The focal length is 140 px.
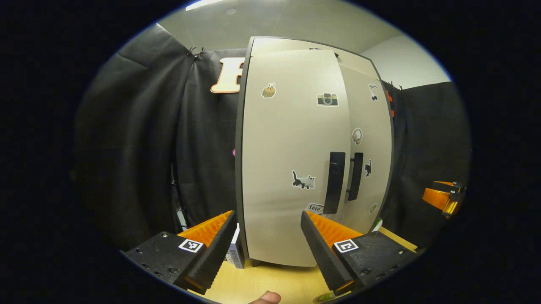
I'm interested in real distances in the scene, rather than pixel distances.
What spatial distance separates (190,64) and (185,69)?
0.251 ft

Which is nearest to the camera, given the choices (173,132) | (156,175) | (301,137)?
(301,137)

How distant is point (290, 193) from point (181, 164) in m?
0.62

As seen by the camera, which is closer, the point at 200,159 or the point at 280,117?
the point at 280,117

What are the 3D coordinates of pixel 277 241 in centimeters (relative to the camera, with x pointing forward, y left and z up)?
(33.5, -2.3, -30.8)

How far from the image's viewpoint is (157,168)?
1.569ft

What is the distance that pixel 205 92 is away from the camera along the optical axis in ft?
2.11

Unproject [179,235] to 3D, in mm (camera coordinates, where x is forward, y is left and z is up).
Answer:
(72, 74, -76)

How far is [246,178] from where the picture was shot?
0.33 metres

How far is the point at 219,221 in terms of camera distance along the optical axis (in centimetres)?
11.3

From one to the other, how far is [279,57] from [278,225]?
0.56m

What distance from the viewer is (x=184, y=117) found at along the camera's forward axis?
2.022ft

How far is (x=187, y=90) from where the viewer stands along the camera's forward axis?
604mm

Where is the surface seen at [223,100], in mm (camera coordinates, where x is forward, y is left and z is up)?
(661, 256, 337)

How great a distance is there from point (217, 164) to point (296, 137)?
53.6cm

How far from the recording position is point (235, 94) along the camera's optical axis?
658 mm

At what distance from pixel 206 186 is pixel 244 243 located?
1.500ft

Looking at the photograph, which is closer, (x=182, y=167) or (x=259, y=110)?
(x=259, y=110)

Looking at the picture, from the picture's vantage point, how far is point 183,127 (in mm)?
620

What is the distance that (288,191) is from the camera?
1.054ft

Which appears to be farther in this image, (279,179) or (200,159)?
(200,159)

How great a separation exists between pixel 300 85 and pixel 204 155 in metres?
0.62

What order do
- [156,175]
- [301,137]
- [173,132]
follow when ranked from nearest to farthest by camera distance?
[301,137] → [156,175] → [173,132]
